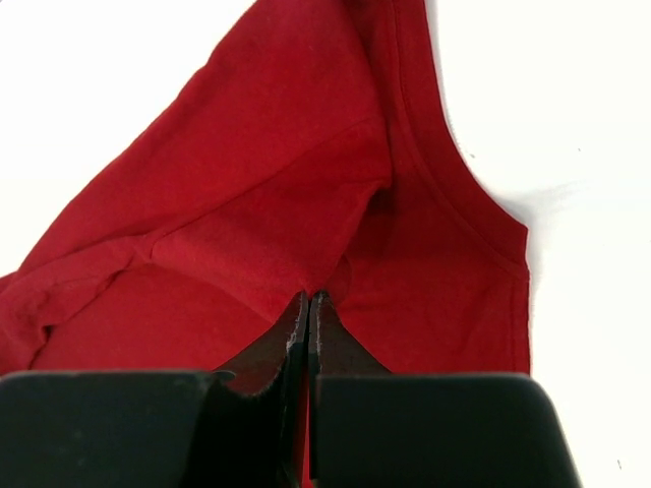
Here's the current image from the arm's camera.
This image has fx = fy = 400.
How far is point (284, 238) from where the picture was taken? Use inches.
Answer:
10.0 in
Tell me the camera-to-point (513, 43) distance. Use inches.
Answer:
7.6 in
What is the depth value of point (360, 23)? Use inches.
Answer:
8.6 in
